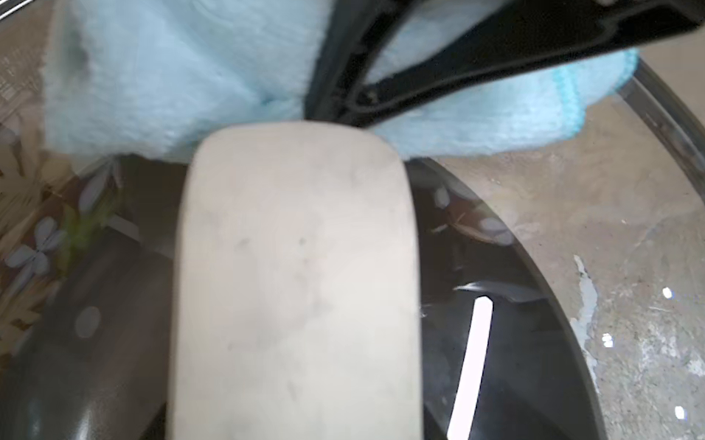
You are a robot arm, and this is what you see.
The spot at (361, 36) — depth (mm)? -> 94
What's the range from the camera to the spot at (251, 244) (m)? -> 0.076
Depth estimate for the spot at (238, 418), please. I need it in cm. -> 7.2
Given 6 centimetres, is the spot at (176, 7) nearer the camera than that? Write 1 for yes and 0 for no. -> 0
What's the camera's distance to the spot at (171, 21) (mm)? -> 92
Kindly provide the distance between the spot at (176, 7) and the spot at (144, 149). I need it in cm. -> 2.9
